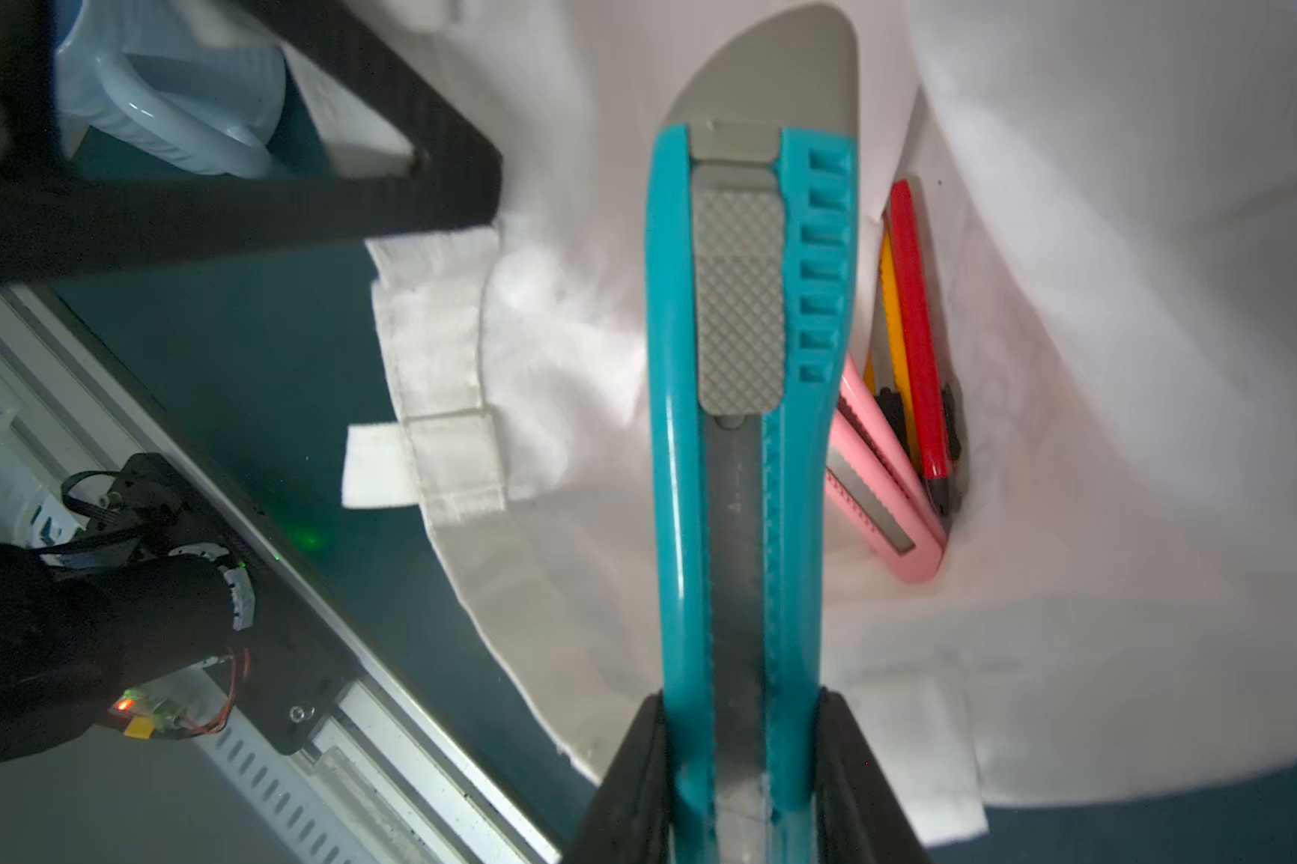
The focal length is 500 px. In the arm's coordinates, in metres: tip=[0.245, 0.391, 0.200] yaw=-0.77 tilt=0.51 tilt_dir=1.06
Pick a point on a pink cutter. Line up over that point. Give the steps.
Pink cutter: pixel (888, 496)
Going straight down, the gripper lands at: (728, 730)
Gap right in the picture ≈ 0.055 m
Gap up in the picture ≈ 0.032 m
Picture right, in the arm's axes = (cos(yaw), sin(yaw)) = (cos(-0.77), sin(-0.77)) = (0.718, -0.696)
Picture up, in the arm's axes = (-sin(yaw), cos(yaw)) = (0.696, 0.718)
Move = gap right · picture right + gap up · picture up = 0.055 · (0.718, -0.696) + 0.032 · (0.696, 0.718) = (0.062, -0.015) m
Target = tip + move = (0.245, 0.391) + (0.062, -0.015) = (0.307, 0.376) m
Distance to move = √(0.062² + (-0.015)²) = 0.064 m
Lined up before the move (within 0.02 m)? 0.064 ≥ 0.02, so no
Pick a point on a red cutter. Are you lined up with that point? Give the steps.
Red cutter: pixel (919, 350)
Going straight down, the gripper lands at: (728, 730)
Gap right in the picture ≈ 0.074 m
Gap up in the picture ≈ 0.101 m
Picture right, in the arm's axes = (cos(yaw), sin(yaw)) = (cos(-0.77), sin(-0.77)) = (0.718, -0.696)
Picture up, in the arm's axes = (-sin(yaw), cos(yaw)) = (0.696, 0.718)
Move = gap right · picture right + gap up · picture up = 0.074 · (0.718, -0.696) + 0.101 · (0.696, 0.718) = (0.123, 0.021) m
Target = tip + move = (0.245, 0.391) + (0.123, 0.021) = (0.368, 0.412) m
Distance to move = √(0.123² + 0.021²) = 0.125 m
Lined up (within 0.02 m)? 0.125 ≥ 0.02, so no
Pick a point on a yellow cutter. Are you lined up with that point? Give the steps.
Yellow cutter: pixel (892, 310)
Going straight down, the gripper lands at: (728, 730)
Gap right in the picture ≈ 0.060 m
Gap up in the picture ≈ 0.121 m
Picture right, in the arm's axes = (cos(yaw), sin(yaw)) = (cos(-0.77), sin(-0.77)) = (0.718, -0.696)
Picture up, in the arm's axes = (-sin(yaw), cos(yaw)) = (0.696, 0.718)
Move = gap right · picture right + gap up · picture up = 0.060 · (0.718, -0.696) + 0.121 · (0.696, 0.718) = (0.127, 0.045) m
Target = tip + move = (0.245, 0.391) + (0.127, 0.045) = (0.372, 0.436) m
Distance to move = √(0.127² + 0.045²) = 0.135 m
Lined up (within 0.02 m)? 0.135 ≥ 0.02, so no
